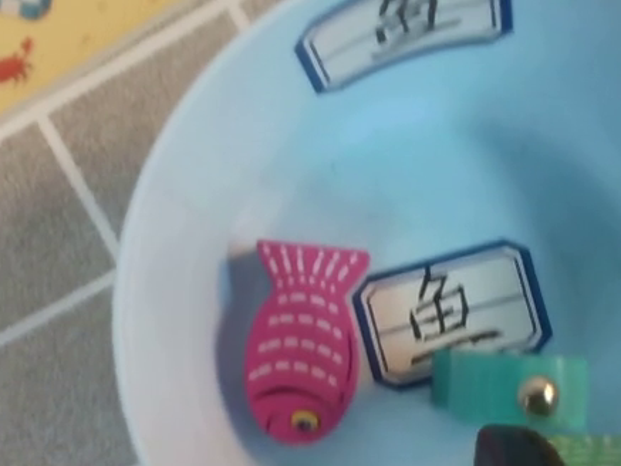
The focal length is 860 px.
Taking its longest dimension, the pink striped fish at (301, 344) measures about 3.9 cm.
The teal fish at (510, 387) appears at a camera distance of 15.8 cm.
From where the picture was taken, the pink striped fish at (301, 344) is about 16.8 cm away.
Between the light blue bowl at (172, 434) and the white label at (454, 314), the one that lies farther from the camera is the white label.
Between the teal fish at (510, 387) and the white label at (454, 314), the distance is 2.6 cm.
